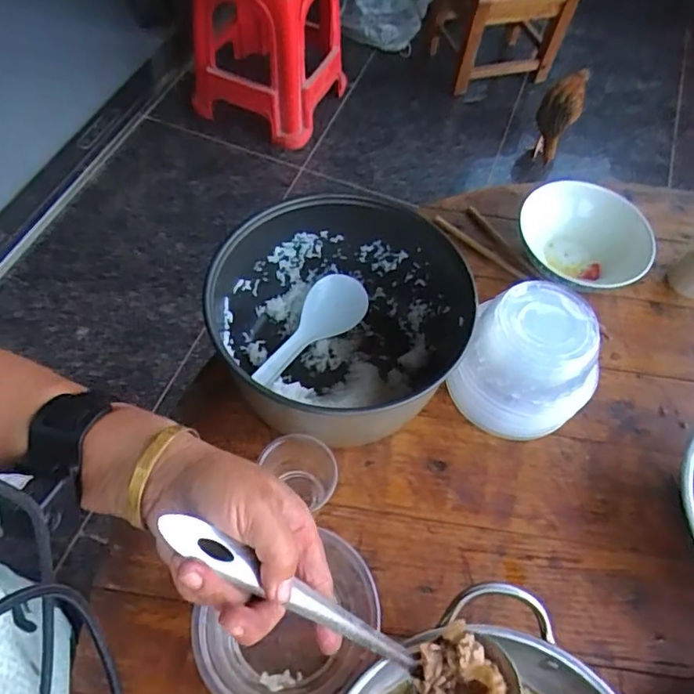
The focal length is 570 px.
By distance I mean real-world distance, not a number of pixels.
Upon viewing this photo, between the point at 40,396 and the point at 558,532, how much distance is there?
450 millimetres

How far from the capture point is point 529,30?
2.298 m

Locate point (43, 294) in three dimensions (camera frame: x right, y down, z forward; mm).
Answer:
(-749, -129, 1402)

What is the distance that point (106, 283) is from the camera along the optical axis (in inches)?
55.24

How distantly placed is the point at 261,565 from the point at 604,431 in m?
0.428

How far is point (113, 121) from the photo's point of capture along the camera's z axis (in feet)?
5.470

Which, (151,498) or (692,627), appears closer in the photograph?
(151,498)

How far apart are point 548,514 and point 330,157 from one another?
1.537 m

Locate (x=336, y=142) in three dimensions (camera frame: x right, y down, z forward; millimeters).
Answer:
(-35, -683, 1902)

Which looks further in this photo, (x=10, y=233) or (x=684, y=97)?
(x=684, y=97)

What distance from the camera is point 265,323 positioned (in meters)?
0.615

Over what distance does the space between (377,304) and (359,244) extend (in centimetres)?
7.2

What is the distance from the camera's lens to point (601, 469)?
567 mm

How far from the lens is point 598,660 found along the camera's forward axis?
481 millimetres

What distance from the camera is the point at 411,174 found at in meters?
1.961

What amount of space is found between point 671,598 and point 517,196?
0.471m

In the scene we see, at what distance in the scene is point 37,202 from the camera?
1.554 meters

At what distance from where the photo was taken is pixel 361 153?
188.7 centimetres

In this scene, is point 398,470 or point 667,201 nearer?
point 398,470

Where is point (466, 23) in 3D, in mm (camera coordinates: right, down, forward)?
(440, -1191, 2094)

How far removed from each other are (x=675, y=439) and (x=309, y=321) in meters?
0.400

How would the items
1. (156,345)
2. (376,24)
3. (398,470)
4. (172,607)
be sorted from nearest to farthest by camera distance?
(172,607) → (398,470) → (156,345) → (376,24)

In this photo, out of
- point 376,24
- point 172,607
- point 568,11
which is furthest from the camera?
point 376,24
